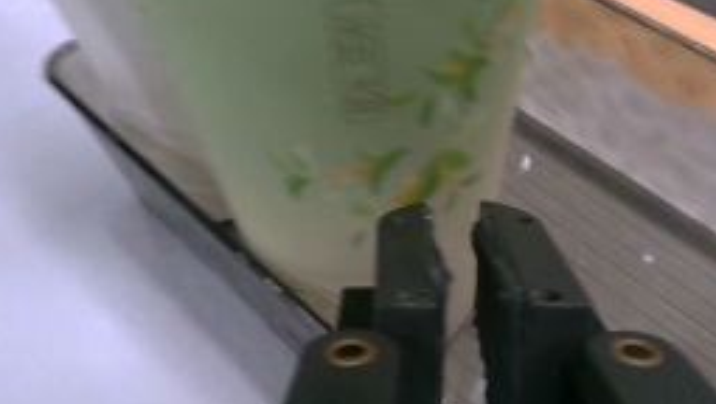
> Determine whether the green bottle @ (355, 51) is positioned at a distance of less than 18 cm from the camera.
Yes
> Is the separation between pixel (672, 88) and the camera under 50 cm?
Yes
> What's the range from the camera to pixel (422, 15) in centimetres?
Approx. 9.4 cm
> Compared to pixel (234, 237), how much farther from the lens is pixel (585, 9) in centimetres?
Approx. 5.1 cm
